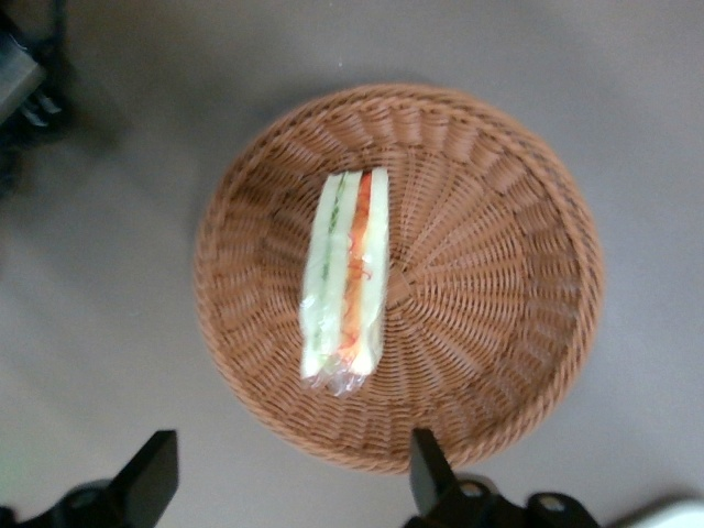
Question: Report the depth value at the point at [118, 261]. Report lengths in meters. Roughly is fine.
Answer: The point at [118, 261] sits about 0.39 m away.

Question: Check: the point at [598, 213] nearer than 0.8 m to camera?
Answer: Yes.

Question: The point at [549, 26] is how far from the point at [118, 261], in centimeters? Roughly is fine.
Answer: The distance is about 40 cm.

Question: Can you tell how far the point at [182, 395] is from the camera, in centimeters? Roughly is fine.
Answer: The depth is 42 cm.

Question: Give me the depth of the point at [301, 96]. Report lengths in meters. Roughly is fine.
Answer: Depth: 0.33 m.

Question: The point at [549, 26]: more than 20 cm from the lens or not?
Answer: Yes.

